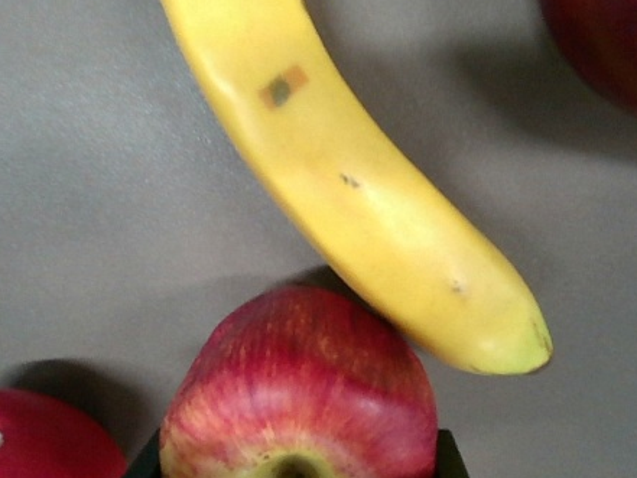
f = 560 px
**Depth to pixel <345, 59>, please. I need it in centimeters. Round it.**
About 16 centimeters.

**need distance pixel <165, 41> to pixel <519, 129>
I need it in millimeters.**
Looks like 107 millimeters.

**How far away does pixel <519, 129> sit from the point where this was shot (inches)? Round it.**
Close to 6 inches.

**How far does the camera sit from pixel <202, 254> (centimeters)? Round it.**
Around 18 centimeters.

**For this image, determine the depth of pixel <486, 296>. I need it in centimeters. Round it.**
Maybe 14 centimeters.

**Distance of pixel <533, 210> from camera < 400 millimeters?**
Yes.

